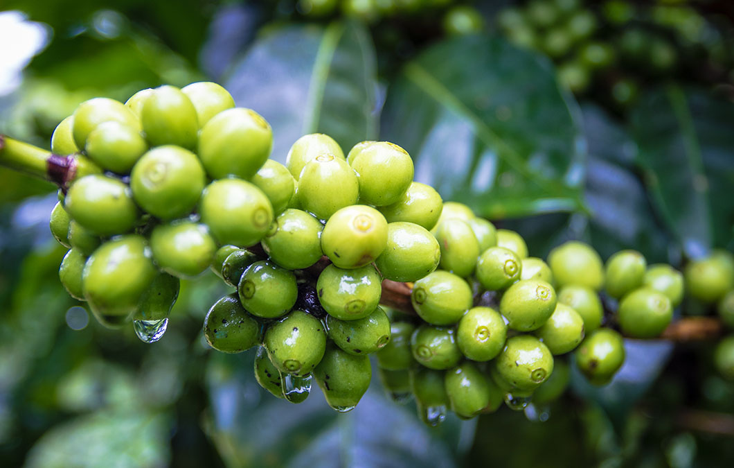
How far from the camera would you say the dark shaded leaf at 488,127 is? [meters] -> About 0.208 meters
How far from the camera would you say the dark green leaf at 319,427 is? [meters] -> About 0.198 meters
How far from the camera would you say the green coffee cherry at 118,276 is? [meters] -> About 0.116 meters
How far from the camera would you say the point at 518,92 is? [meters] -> About 0.214 meters
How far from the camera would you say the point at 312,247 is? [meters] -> About 0.123 meters
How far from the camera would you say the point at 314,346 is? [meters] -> About 0.127 meters
